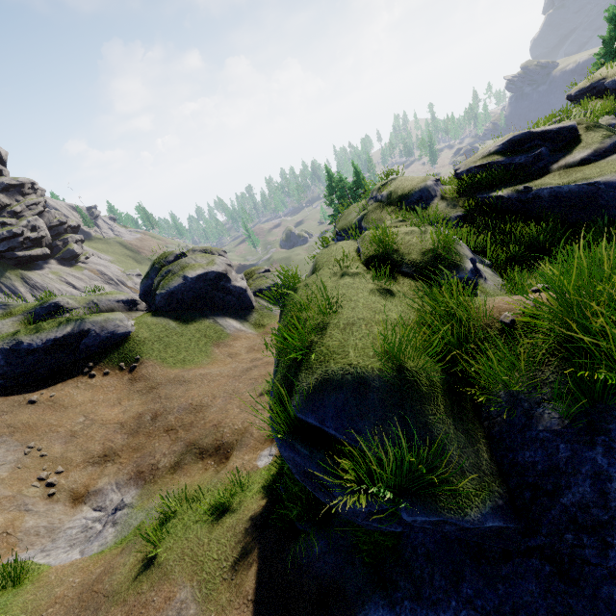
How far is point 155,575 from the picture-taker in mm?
5801

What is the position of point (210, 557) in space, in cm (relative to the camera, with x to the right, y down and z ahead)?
(-182, 464, 572)

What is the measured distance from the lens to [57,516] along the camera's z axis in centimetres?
887

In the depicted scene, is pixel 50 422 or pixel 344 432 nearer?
pixel 344 432

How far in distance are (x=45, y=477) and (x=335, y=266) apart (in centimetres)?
1104

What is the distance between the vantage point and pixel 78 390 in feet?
44.0

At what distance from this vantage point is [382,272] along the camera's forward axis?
22.3 ft

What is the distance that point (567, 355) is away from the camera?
3.33m

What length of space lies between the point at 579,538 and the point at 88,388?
16.3 m

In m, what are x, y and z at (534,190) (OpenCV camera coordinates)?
(6.88, -3.58, 9.34)

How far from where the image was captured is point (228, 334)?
1886 centimetres

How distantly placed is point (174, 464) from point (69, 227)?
69.2 metres

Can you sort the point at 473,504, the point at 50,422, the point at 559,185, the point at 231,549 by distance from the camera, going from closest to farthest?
the point at 473,504 < the point at 231,549 < the point at 559,185 < the point at 50,422

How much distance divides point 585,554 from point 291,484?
4464 mm

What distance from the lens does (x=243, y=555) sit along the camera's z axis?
18.2ft

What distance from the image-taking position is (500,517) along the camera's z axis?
131 inches

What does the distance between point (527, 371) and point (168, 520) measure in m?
7.96

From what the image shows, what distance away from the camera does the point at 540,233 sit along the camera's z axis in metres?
9.19

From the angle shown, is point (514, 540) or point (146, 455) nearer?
point (514, 540)

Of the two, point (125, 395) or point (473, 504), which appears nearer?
point (473, 504)

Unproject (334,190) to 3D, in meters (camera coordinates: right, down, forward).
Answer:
(3.78, -16.82, 43.94)

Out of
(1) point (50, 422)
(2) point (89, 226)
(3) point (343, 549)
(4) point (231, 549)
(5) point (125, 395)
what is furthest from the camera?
(2) point (89, 226)

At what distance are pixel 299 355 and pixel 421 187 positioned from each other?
974cm
